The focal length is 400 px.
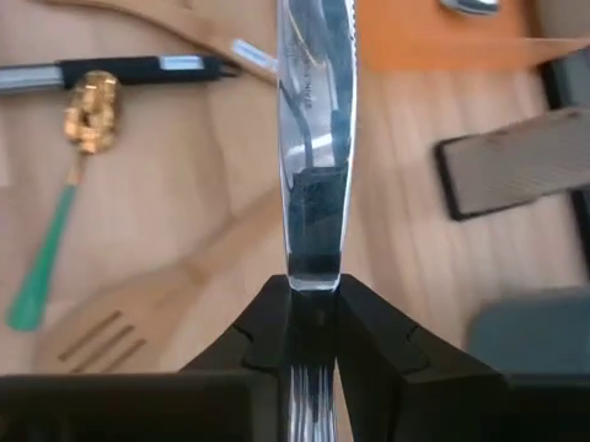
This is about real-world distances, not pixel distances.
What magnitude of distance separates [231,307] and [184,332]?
0.037 meters

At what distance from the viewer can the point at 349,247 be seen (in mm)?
339

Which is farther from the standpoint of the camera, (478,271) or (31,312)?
(478,271)

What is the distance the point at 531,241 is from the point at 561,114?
0.591ft

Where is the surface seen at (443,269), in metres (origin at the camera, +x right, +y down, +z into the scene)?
(0.138, 0.045, 0.376)

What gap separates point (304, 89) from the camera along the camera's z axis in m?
0.085

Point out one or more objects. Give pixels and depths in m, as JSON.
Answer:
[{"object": "silver knife", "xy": [317, 146], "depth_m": 0.088}]

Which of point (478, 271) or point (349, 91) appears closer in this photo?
point (349, 91)

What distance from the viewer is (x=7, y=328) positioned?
0.777 ft

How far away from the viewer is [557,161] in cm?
29.5

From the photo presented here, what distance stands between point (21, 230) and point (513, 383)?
0.285 m

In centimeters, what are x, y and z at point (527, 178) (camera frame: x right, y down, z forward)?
(18.2, -3.3, 31.8)

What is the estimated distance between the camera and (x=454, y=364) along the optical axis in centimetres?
6.1

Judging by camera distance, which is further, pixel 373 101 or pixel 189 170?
pixel 373 101

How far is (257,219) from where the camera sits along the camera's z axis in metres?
0.309

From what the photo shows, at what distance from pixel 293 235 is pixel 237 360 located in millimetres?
39

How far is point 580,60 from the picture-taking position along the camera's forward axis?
0.473 m

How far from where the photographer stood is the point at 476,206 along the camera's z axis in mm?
366
